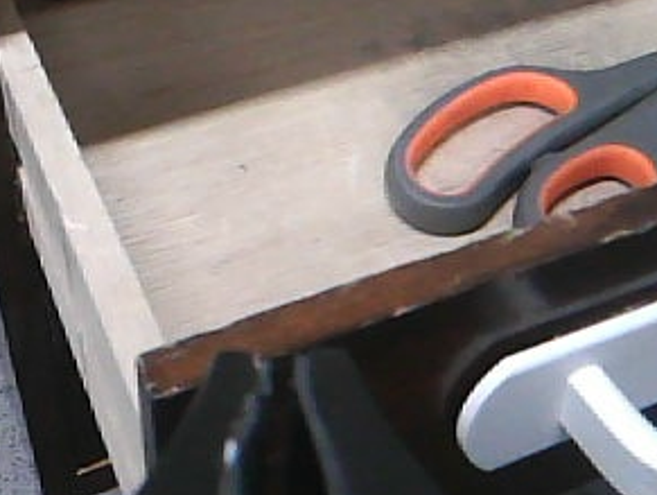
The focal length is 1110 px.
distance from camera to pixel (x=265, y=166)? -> Its depth is about 306 millimeters.
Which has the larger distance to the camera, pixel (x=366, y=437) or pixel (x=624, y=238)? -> Pixel (x=624, y=238) sits farther back.
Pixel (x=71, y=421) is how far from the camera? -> 349 millimeters or so.
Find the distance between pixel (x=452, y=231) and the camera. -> Around 287 millimeters.
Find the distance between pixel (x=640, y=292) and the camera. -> It's roughly 207 millimeters from the lens.
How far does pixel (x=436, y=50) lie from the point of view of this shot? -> Around 348 millimeters.
